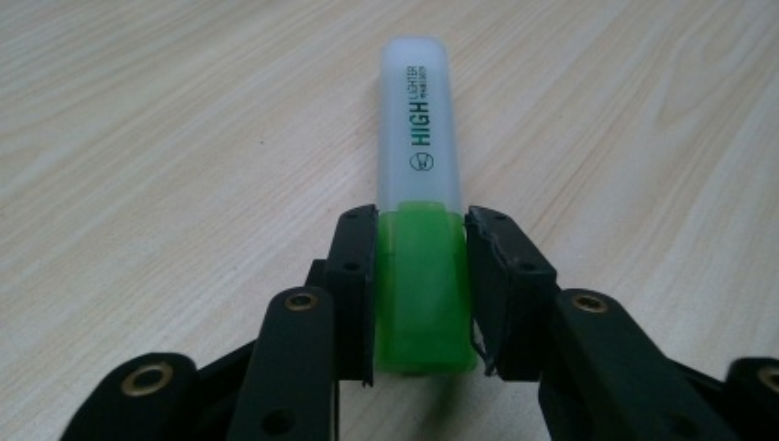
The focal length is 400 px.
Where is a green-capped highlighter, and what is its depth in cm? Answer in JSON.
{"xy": [423, 298], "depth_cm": 8.7}
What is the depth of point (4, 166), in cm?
14.8
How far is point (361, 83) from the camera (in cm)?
16.9
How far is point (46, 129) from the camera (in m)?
0.16
